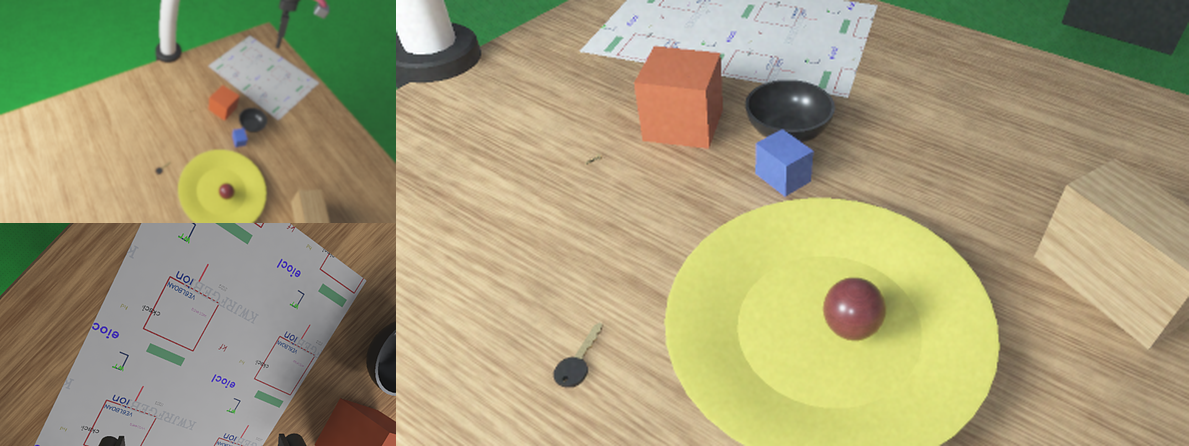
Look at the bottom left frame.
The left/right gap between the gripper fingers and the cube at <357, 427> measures 15.9 centimetres right.
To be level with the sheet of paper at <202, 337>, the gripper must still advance 12.8 centimetres.
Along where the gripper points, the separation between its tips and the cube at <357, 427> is 13.2 centimetres.
